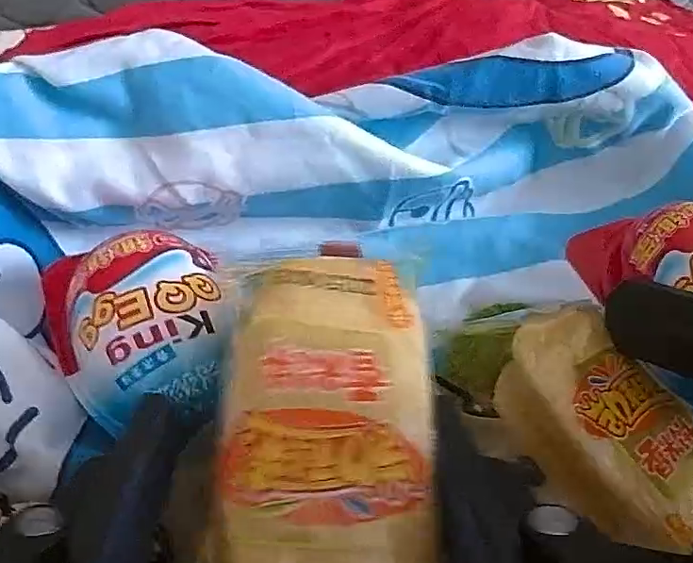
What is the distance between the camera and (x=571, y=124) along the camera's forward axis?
0.674 feet

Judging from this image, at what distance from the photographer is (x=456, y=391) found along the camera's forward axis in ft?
0.49

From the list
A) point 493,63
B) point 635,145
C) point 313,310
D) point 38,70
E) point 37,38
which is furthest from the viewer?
point 37,38

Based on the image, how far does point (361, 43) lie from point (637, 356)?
226mm

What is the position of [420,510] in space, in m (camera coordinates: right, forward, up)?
(0.013, 0.090, -0.038)

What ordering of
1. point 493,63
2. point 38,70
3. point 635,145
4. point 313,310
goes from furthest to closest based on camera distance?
point 635,145, point 493,63, point 38,70, point 313,310

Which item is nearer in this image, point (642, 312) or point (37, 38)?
point (642, 312)

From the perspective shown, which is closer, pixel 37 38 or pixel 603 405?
pixel 603 405

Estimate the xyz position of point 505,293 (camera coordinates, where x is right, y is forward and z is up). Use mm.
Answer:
(53, 190, -4)

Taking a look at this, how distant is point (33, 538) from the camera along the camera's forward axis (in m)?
0.07

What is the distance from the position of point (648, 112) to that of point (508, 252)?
0.267 feet

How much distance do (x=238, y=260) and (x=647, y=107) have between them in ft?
0.53

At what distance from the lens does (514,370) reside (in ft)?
0.43

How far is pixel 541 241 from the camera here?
0.21 metres

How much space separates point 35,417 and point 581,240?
0.17m

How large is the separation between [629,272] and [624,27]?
0.902 ft

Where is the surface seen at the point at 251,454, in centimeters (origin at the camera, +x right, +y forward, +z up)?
(-1.6, 9.5, -2.9)

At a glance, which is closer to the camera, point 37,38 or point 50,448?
point 50,448

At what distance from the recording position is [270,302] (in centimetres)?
11.0

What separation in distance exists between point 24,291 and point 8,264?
0.01 meters

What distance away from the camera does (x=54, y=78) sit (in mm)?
154

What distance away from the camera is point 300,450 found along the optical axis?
9.5 centimetres

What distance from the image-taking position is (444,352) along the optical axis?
0.15 metres
